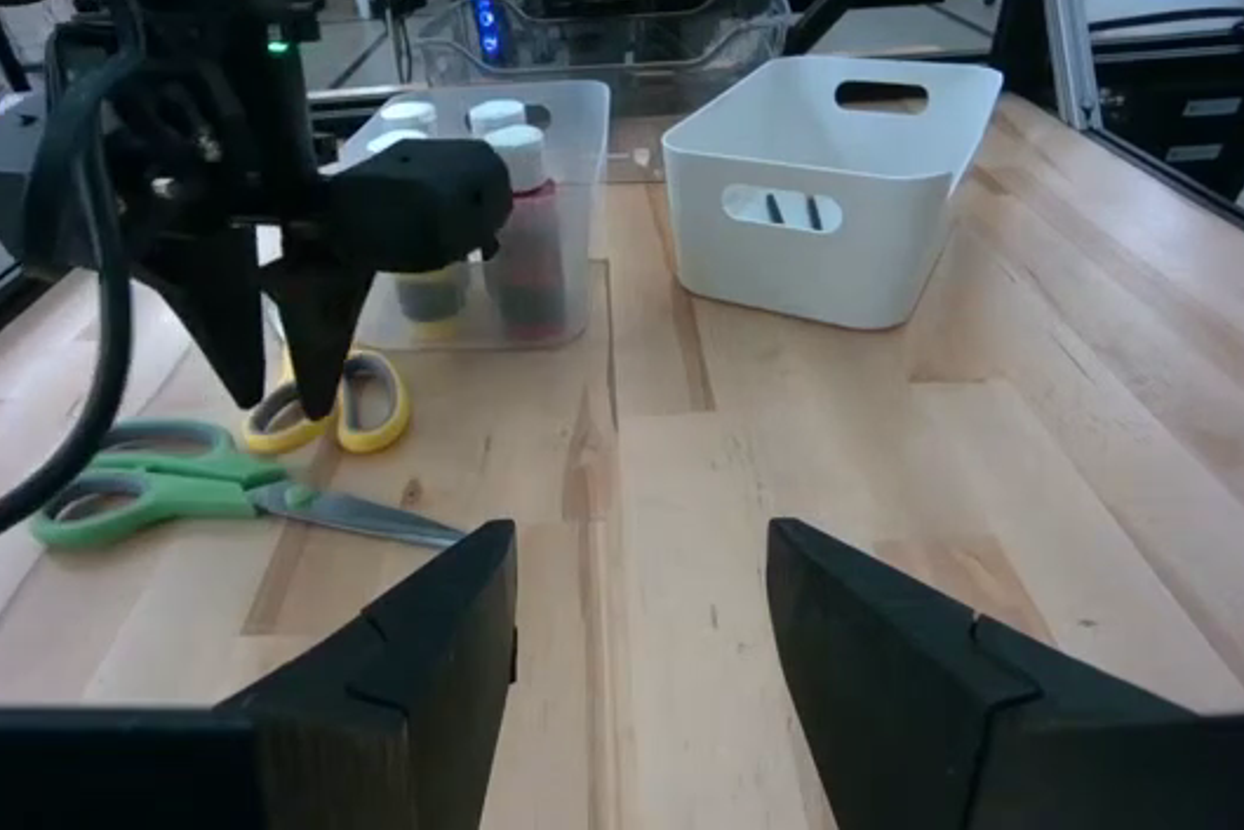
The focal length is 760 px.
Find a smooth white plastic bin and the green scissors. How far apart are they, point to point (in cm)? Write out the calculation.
Smooth white plastic bin: pixel (786, 139), depth: about 50.1 cm
Green scissors: pixel (170, 473), depth: about 31.4 cm
Gap in the image plane: about 36.9 cm
Depth gap = 50.1 - 31.4 = 18.7 cm
Straight-line distance = sqrt(gap in the image plane^2 + depth gap^2) = sqrt(36.9^2 + 18.7^2) = 41.4 cm
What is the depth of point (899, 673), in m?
0.071
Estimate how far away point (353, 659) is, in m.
0.065
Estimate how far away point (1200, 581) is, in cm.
24.4
